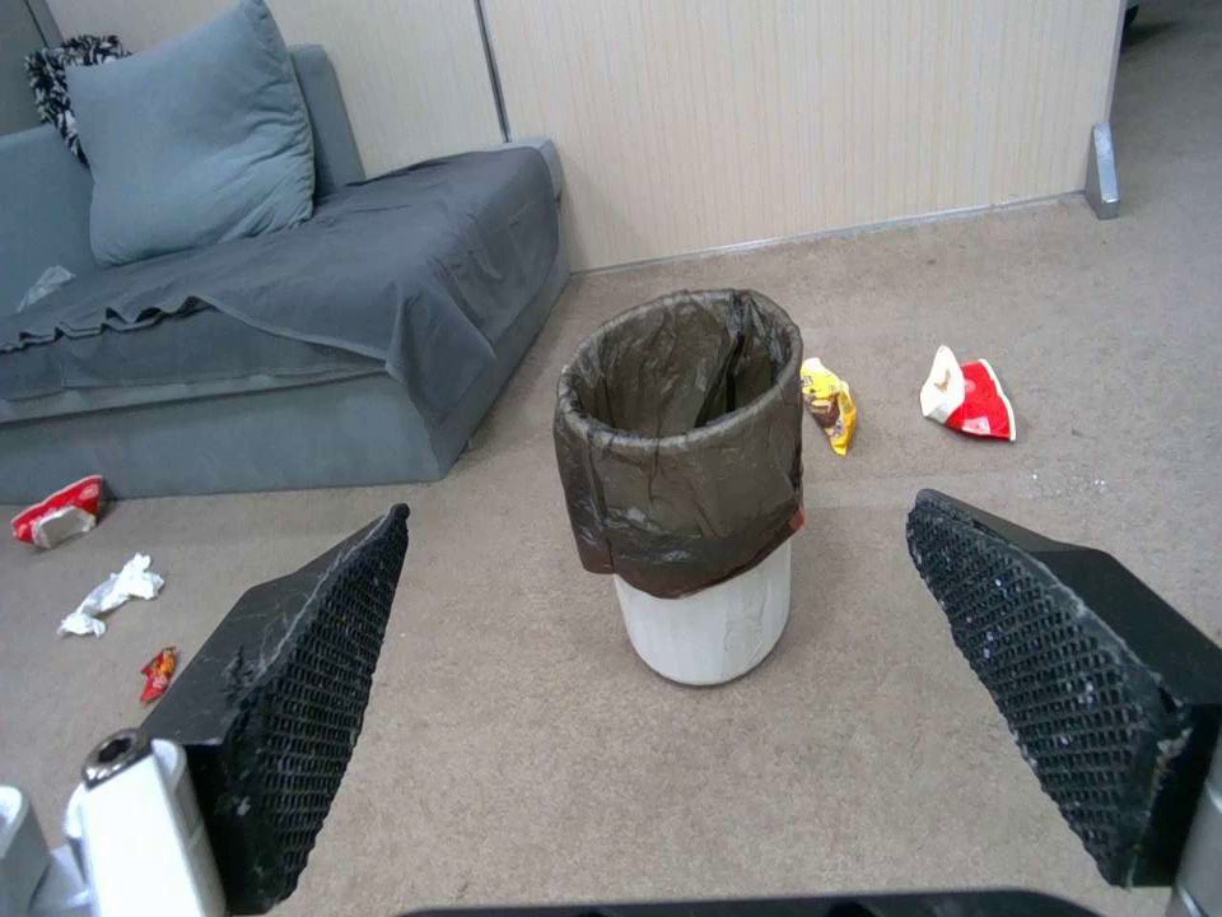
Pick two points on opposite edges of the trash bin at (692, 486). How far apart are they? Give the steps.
Actual size: about 22.7 cm
Endpoints: (563, 486), (800, 486)
Size in pixels = 800 - 563 = 237 px
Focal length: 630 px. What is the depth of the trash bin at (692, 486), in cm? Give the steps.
Distance from the camera = focal length * actual size / size in pixels = 630 * 22.7 / 237 = 60.3 cm
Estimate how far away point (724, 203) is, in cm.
155.8
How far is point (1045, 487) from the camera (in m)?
0.777
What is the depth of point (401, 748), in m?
0.715
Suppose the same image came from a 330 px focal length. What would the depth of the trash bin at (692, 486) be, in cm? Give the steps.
Distance from the camera = focal length * actual size / size in pixels = 330 * 22.7 / 237 = 31.6 cm
